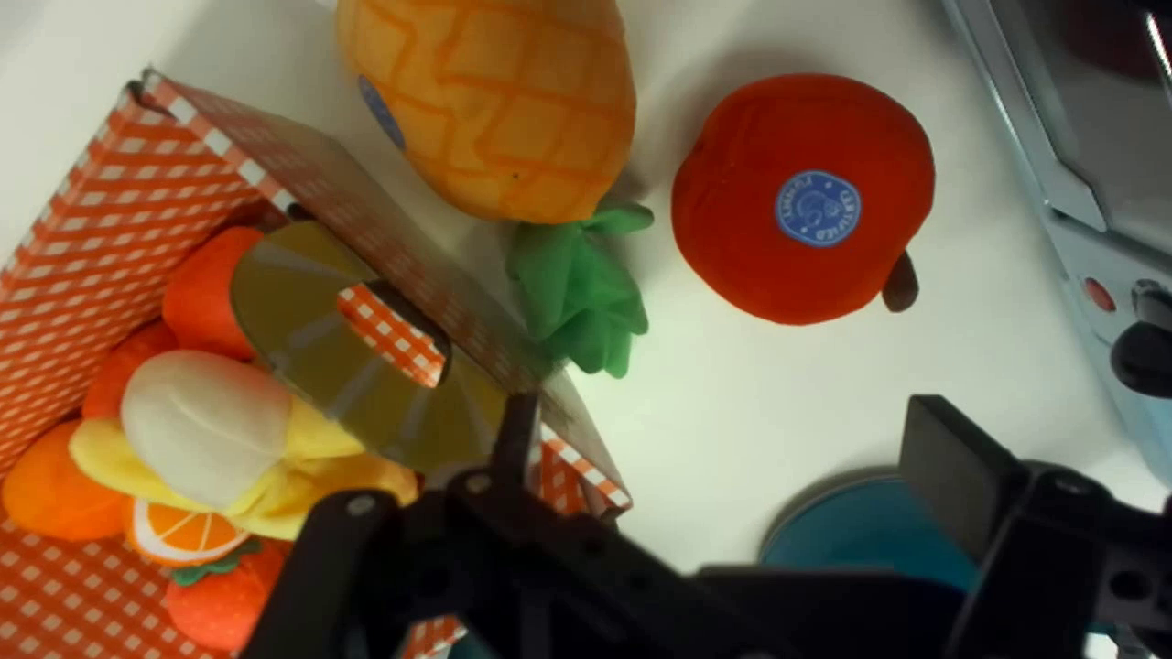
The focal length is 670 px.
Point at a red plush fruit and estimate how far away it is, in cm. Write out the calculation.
Location: (804, 199)
Opposite edges: (748, 311), (861, 83)
Apparent size = √((861 - 748)² + (311 - 83)²) = 254 px
Actual size ≈ 7.5 cm
Distance from the camera = focal length × actual size / apparent size = 670 × 7.5 / 254 = 19.8 cm
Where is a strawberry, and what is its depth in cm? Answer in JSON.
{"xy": [224, 595], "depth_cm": 30.5}
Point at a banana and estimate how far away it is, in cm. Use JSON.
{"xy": [206, 429], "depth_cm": 23.3}
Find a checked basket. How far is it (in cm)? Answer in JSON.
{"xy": [136, 221], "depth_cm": 21.0}
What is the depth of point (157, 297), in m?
0.266
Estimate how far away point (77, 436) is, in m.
0.243
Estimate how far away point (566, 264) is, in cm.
22.8
